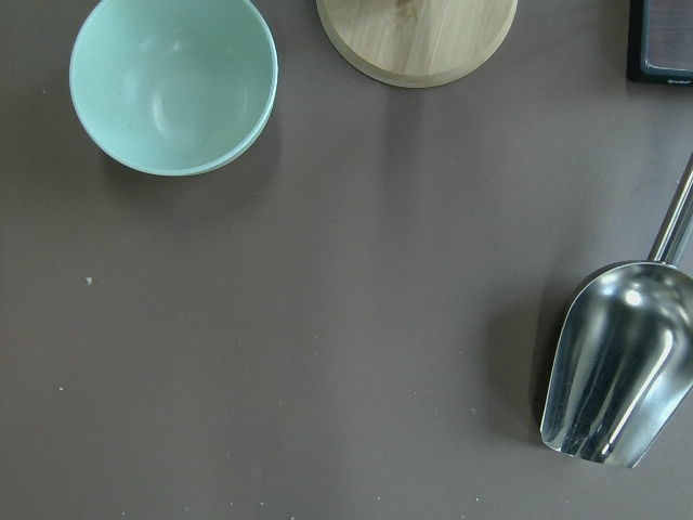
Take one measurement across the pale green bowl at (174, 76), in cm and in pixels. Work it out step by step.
Real span ~ 13.2 cm
Edges: (70, 87), (275, 87)
Span in the image = 275 - 70 = 205 px
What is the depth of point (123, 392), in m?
0.369
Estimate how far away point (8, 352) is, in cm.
37.2
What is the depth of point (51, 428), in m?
0.369
